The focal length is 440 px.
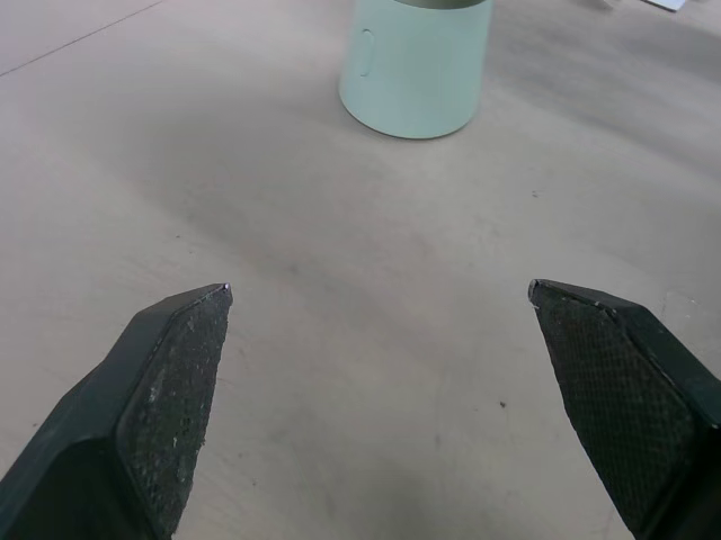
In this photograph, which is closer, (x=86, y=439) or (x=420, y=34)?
(x=86, y=439)

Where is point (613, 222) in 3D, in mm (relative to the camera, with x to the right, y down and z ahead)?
(121, -23, 212)

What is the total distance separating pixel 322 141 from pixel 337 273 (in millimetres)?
83

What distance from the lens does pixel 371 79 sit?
222 mm

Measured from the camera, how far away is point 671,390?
0.199 ft

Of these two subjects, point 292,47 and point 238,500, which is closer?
point 238,500

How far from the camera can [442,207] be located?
0.208 m

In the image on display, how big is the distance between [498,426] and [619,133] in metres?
0.198

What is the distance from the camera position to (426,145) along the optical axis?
9.22 inches

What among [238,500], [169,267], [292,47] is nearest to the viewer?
[238,500]

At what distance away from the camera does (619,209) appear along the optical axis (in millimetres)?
217

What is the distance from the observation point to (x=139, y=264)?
6.95 inches

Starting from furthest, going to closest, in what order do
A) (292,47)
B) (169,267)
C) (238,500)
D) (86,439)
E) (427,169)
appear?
(292,47) → (427,169) → (169,267) → (238,500) → (86,439)

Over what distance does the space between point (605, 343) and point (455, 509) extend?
84mm

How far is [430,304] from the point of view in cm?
17.6

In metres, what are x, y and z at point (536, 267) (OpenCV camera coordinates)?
(0.076, -0.001, 0.192)

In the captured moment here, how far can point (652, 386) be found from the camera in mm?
64

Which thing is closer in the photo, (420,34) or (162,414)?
(162,414)

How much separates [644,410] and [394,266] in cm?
12.6

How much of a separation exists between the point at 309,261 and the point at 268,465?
8.0cm

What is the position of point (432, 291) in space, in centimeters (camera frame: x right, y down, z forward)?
(2.8, 0.9, 18.0)

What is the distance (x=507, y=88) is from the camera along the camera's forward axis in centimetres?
27.1

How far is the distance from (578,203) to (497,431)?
129 millimetres
